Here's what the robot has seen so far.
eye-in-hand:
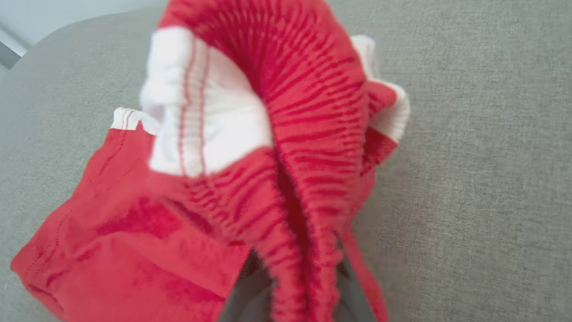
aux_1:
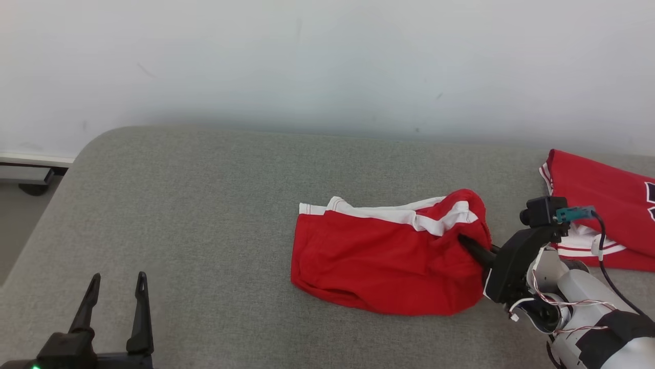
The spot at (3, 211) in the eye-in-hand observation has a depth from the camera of 31.7 cm.
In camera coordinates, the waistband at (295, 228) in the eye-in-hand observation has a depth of 7.4 cm.
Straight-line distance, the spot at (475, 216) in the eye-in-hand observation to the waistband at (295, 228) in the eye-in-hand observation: 11.3 cm.
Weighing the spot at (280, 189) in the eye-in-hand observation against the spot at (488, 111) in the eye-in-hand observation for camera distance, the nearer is the spot at (280, 189) in the eye-in-hand observation.
